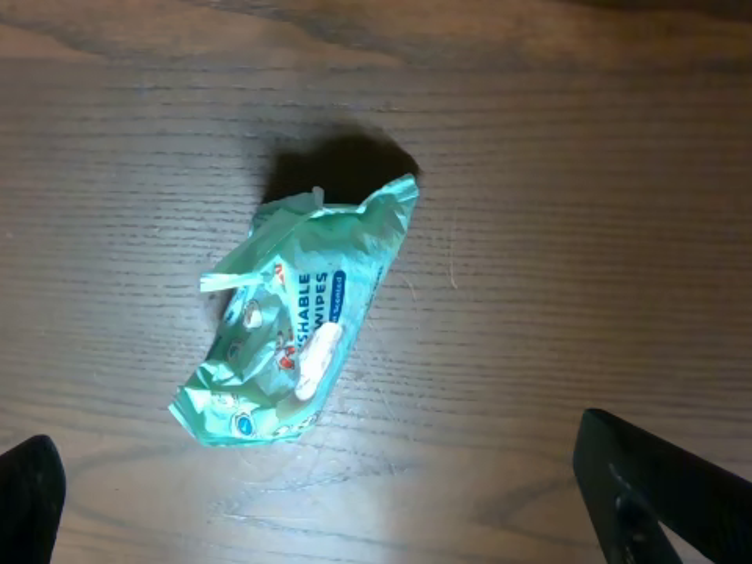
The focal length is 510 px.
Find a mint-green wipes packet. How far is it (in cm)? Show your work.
Position in the image: (293, 320)
Edge pixels: (217, 266), (358, 334)
Apparent size = sqrt((358 - 217)^2 + (334 - 266)^2) = 157 px
Physical size ≈ 5.3 cm
Distance = focal length * physical size / apparent size = 510 * 5.3 / 157 = 17.2 cm
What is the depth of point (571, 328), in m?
0.21
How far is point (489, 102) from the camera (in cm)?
17.0
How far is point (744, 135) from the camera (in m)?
0.17
